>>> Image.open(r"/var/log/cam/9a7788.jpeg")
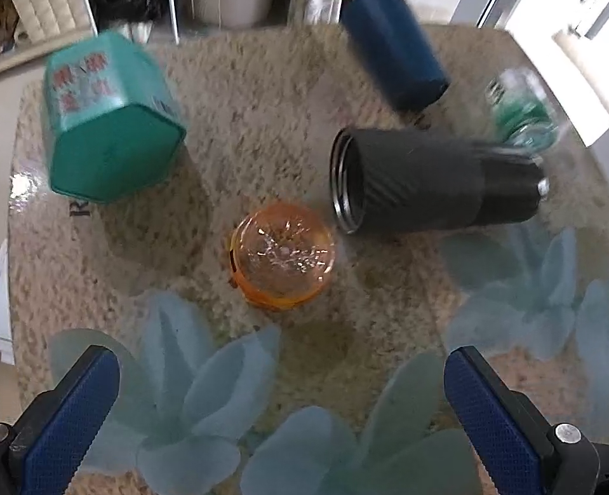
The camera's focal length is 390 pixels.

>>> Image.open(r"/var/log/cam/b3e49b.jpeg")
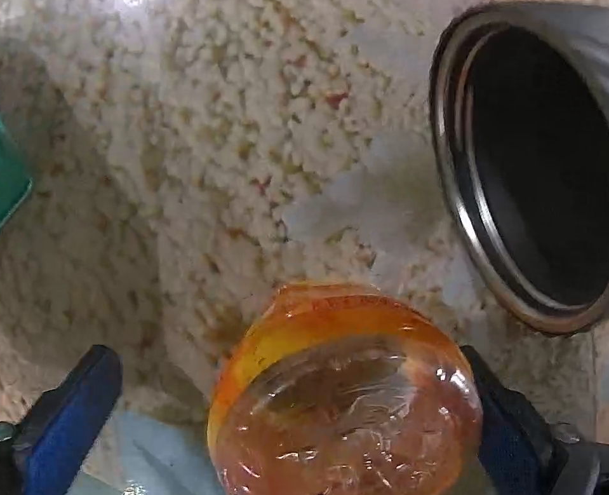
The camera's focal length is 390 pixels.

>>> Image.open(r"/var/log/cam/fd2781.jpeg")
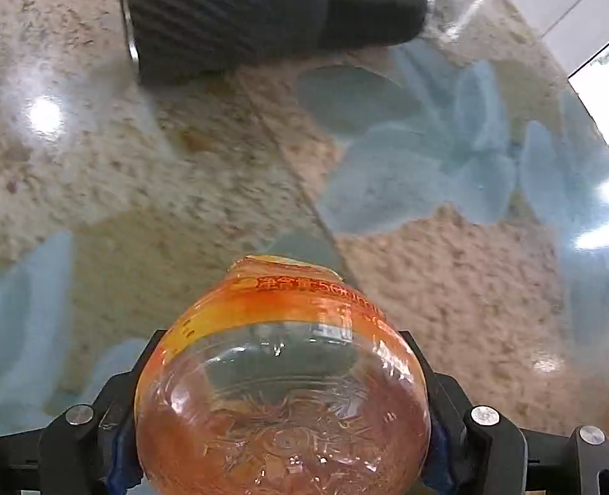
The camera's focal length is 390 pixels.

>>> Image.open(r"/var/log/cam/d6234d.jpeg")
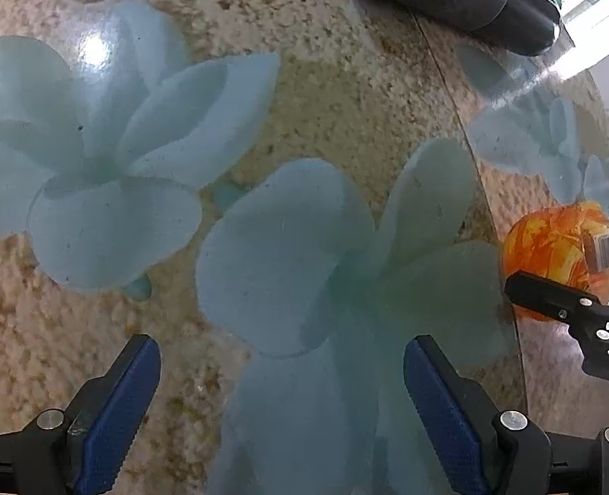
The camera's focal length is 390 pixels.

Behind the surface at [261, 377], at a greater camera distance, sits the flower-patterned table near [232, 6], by 0.03 meters.
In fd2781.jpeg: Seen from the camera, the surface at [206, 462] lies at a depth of 0.06 meters.
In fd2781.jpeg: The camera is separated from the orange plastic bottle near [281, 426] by 0.06 meters.
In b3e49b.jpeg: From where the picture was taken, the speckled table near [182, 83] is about 0.11 meters away.
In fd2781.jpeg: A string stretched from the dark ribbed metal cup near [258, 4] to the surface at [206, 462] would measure 0.17 meters.
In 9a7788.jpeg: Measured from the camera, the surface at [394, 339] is 0.28 meters away.
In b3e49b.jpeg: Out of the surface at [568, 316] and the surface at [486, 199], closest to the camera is the surface at [568, 316].
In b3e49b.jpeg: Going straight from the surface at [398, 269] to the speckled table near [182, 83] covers 0.09 meters.
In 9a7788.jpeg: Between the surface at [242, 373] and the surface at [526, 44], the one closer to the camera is the surface at [242, 373].
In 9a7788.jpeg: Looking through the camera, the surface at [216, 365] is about 0.26 meters away.
